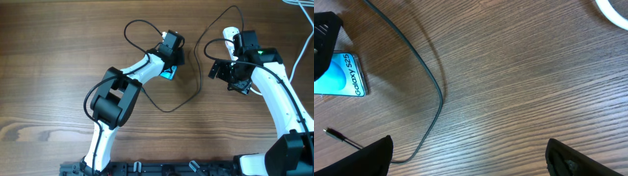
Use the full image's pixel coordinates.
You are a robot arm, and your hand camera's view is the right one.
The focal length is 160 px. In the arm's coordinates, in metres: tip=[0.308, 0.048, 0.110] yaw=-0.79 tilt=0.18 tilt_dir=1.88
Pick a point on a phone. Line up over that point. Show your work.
Phone: at (341, 73)
Spot straight below the gripper: (484, 83)
Error right in the picture ≈ -0.211 m
Error up in the picture ≈ 0.004 m
Picture right, in the arm's axes = (cos(yaw), sin(yaw)) = (cos(-0.79), sin(-0.79)) = (0.704, -0.710)
Picture up, in the arm's axes = (-sin(yaw), cos(yaw)) = (0.710, 0.704)
Move = error right * picture right + error up * picture up = -0.211 * (0.704, -0.710) + 0.004 * (0.710, 0.704) = (-0.146, 0.153) m
Goal = tip + move = (0.308, 0.048) + (-0.146, 0.153) = (0.162, 0.201) m
Distance to move = sqrt((-0.146)^2 + 0.153^2) = 0.211 m
Lined up already (within 0.02 m)? 0.211 >= 0.02, so no
